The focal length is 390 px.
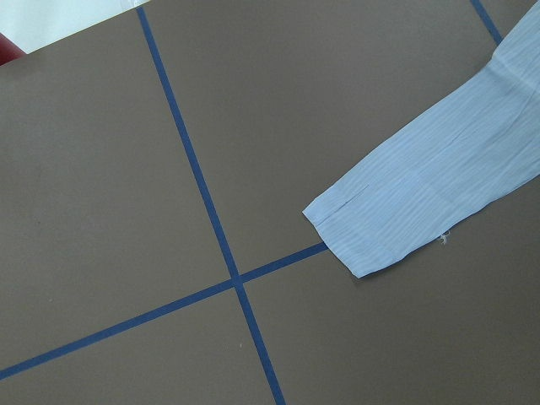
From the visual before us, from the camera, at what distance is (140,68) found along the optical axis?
1.720ft

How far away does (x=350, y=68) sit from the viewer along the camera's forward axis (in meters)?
0.49

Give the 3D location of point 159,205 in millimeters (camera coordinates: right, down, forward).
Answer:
(-136, 1, 483)

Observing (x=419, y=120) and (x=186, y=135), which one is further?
(x=186, y=135)

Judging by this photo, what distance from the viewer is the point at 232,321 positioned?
44.6 centimetres

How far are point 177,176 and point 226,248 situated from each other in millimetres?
110

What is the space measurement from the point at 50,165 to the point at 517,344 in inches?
23.18

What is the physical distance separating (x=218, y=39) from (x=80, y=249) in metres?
0.32

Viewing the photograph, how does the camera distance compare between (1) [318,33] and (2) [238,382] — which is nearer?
(2) [238,382]

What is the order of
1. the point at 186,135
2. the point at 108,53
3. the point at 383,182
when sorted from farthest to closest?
the point at 108,53 → the point at 186,135 → the point at 383,182

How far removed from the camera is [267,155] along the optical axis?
480 millimetres

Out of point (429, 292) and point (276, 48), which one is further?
point (276, 48)

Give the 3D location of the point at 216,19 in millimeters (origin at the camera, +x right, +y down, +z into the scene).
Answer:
(-72, -248, 526)

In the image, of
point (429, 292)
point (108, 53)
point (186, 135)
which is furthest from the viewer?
point (108, 53)

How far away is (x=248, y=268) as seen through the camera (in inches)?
17.94

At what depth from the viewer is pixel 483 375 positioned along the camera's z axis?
0.41m

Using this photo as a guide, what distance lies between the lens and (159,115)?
507 mm

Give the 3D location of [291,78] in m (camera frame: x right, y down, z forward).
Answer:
(0.027, -0.161, 0.497)

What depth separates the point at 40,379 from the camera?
1.499 feet

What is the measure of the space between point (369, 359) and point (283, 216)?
0.18 m

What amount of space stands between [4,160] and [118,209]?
18.0 centimetres

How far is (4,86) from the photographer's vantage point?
54.3cm

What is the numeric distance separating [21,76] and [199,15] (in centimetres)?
26.2
